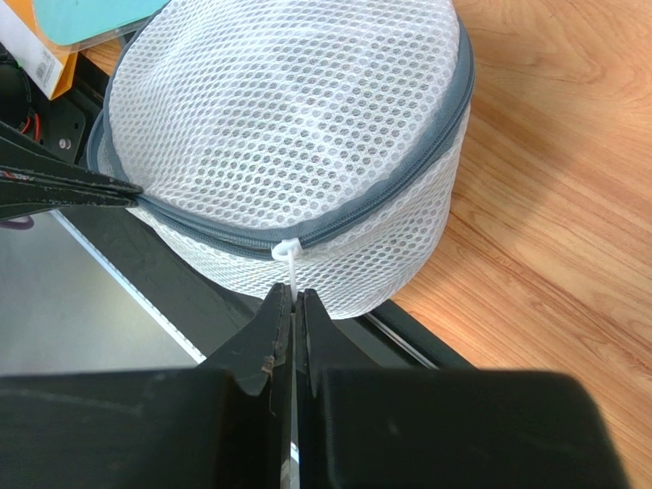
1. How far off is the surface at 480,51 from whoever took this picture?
24.5 cm.
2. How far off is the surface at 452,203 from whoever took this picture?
26.4 cm.
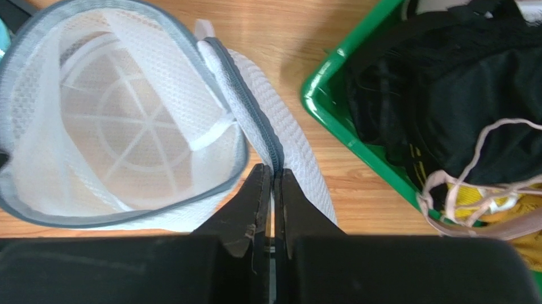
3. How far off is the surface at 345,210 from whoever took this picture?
39.8 cm.
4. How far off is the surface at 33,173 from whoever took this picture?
22.1 cm.
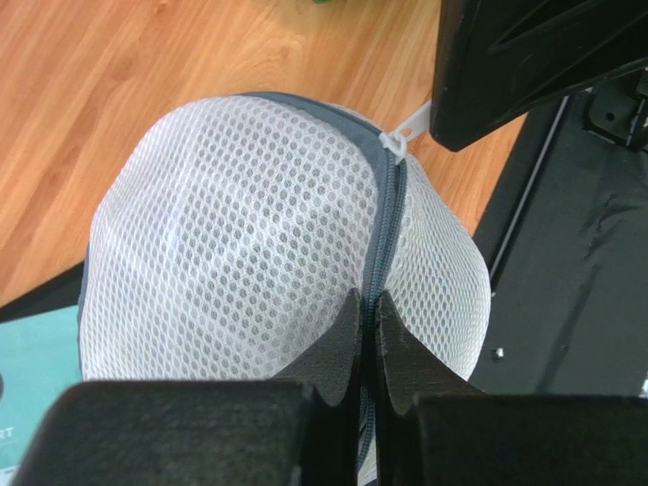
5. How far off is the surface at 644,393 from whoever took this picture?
26.5 cm.
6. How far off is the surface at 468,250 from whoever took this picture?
16.8 cm.
